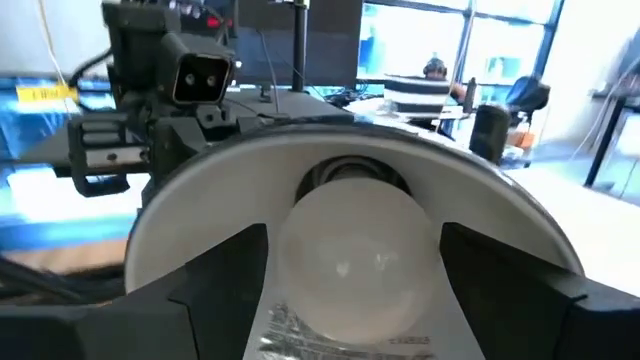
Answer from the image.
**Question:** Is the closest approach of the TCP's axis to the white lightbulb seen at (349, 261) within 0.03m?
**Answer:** Yes.

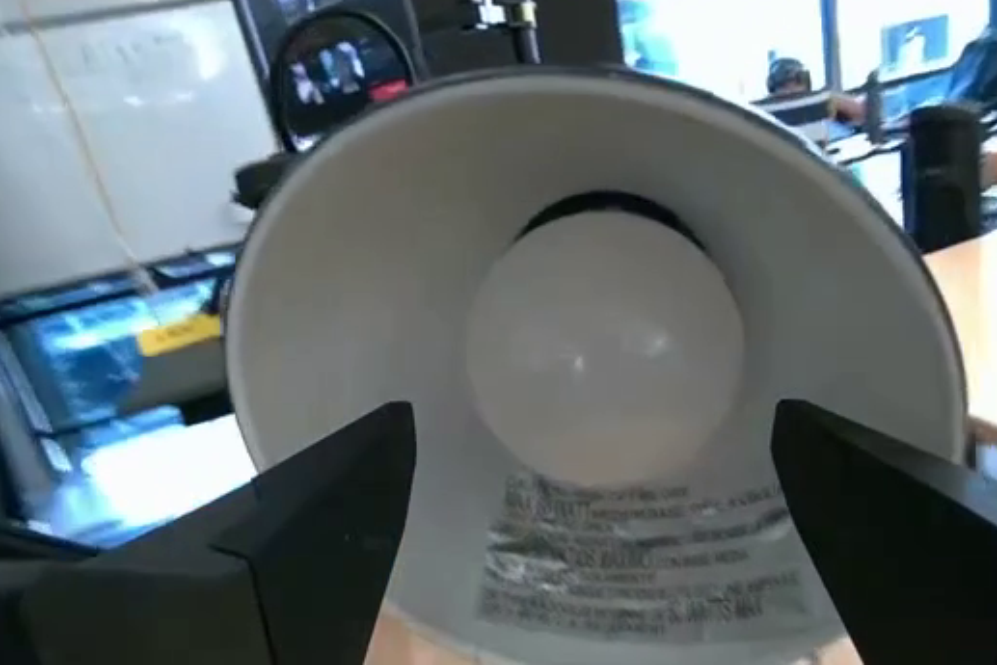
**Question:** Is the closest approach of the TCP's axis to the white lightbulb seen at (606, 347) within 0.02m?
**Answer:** Yes.

